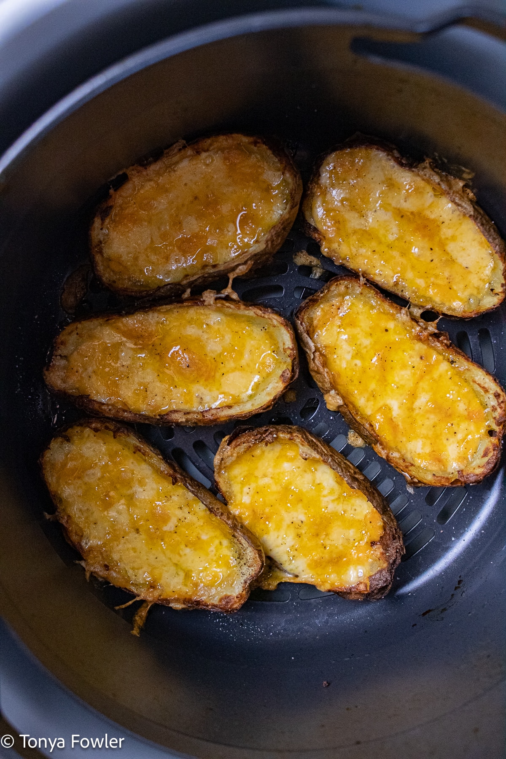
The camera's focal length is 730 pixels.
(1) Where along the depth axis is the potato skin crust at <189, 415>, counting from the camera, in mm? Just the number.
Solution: 306
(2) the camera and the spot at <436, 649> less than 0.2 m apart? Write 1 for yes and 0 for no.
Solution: 0
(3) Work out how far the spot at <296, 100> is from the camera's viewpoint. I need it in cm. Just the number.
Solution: 29.1
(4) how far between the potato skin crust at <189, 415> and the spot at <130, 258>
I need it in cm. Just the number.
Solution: 7.0
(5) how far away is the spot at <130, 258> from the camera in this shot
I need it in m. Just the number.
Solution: 0.302
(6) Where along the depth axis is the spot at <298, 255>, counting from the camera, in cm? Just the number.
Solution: 32.6
